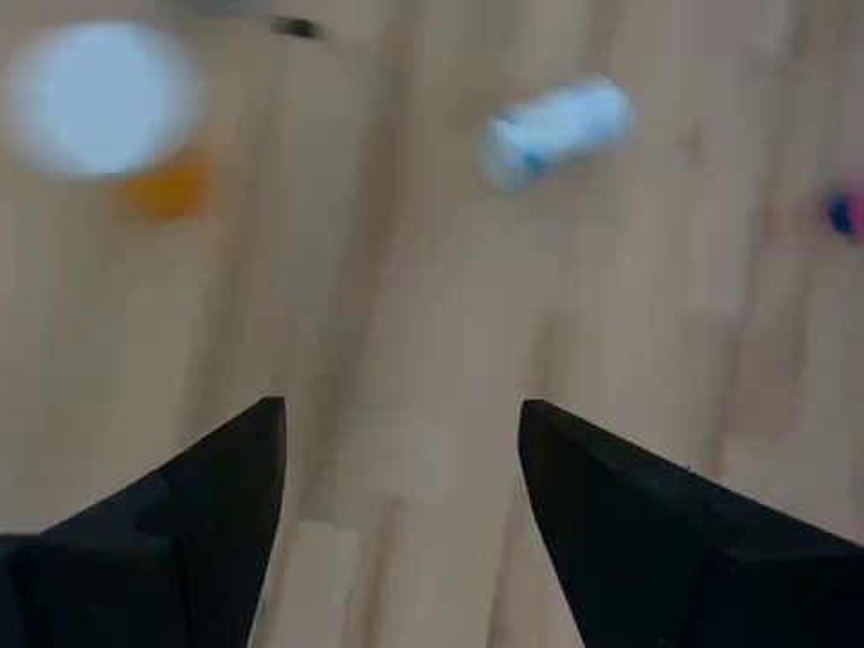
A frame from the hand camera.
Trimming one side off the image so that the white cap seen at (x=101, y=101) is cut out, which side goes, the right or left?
Left.
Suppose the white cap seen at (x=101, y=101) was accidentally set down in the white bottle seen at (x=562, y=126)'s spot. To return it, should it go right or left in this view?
Left.
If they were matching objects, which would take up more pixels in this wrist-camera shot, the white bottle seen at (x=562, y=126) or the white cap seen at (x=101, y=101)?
The white cap.
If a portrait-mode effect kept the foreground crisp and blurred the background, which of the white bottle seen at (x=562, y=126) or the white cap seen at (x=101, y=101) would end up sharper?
The white cap.
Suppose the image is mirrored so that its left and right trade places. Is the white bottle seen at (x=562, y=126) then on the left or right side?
Left.
